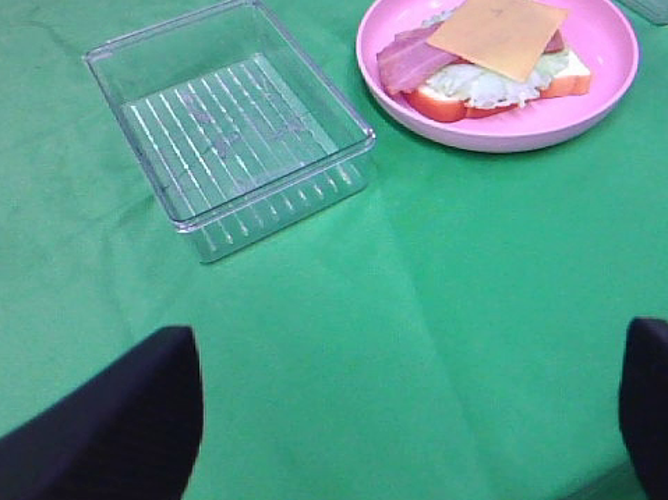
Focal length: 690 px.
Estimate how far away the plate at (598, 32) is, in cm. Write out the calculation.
Real size ≈ 20.7 cm
Edge pixels: (357, 55), (638, 55)
Size in pixels = 638 - 357 = 281 px
Depth = focal length × real size / size in pixels = 690 × 20.7 / 281 = 50.8 cm
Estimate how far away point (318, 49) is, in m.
0.565
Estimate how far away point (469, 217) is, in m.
0.449
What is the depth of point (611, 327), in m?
0.397
